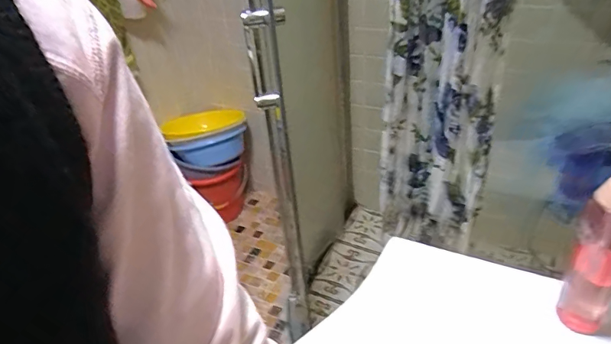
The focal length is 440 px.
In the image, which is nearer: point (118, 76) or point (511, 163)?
point (118, 76)

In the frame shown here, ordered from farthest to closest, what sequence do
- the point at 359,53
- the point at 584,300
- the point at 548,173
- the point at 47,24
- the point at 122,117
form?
1. the point at 359,53
2. the point at 548,173
3. the point at 584,300
4. the point at 122,117
5. the point at 47,24

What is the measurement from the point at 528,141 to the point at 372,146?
4.688 feet

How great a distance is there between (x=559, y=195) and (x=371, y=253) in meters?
1.33

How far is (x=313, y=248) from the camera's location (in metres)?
2.13

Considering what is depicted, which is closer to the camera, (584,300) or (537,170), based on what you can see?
(584,300)

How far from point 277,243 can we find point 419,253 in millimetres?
1496

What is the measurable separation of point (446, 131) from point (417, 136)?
4.9 cm

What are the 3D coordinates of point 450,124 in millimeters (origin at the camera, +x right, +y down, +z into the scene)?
(197, -65, 588)

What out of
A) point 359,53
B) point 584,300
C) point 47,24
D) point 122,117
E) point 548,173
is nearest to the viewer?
point 47,24

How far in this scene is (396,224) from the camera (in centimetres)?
72.9

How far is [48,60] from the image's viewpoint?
18.4 centimetres

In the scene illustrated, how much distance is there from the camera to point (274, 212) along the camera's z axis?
2309 mm

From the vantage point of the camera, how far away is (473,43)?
0.51 m

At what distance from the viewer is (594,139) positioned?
56.8 cm

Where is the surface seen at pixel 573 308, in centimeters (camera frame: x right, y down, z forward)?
(33.3, 16.9, 52.3)

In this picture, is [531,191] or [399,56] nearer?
[399,56]

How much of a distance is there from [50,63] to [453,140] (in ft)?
1.70

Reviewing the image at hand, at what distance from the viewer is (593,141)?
0.57 meters

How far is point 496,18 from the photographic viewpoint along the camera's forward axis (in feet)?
1.64

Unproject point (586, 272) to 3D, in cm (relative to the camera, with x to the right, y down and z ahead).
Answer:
(33.8, 12.1, 50.9)

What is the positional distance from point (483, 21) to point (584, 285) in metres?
0.35

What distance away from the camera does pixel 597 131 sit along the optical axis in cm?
56.0
